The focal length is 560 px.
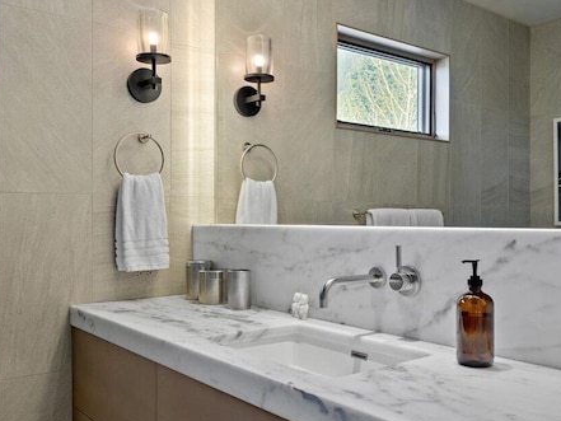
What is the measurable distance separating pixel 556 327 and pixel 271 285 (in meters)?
0.93

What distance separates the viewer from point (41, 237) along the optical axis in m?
1.84

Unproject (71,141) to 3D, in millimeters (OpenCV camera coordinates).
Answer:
(-698, -229, 1905)

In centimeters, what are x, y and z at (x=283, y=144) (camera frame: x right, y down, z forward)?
(1, -22, 189)

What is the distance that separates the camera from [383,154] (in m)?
1.44

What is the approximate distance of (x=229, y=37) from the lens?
6.93 ft

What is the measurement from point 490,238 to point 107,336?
1095 millimetres

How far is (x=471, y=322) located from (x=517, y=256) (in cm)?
17

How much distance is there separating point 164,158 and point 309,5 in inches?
30.0

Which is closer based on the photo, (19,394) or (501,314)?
(501,314)

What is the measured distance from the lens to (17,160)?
1.80 metres

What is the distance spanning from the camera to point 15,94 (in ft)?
5.92

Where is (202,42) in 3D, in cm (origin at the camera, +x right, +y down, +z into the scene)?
(-30, -64, 219)

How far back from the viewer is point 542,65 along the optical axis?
3.30 ft

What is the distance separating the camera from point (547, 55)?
100cm

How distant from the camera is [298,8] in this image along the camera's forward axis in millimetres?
1839

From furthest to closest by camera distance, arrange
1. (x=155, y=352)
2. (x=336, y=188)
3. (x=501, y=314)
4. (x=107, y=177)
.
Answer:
(x=107, y=177) → (x=336, y=188) → (x=155, y=352) → (x=501, y=314)

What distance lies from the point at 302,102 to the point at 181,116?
1.90 ft

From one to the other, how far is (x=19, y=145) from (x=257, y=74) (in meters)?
0.81

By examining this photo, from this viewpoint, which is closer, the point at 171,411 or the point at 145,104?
the point at 171,411

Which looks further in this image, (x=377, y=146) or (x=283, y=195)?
(x=283, y=195)

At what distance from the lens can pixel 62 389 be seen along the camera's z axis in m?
1.89

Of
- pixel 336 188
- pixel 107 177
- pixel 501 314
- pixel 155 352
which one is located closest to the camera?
pixel 501 314
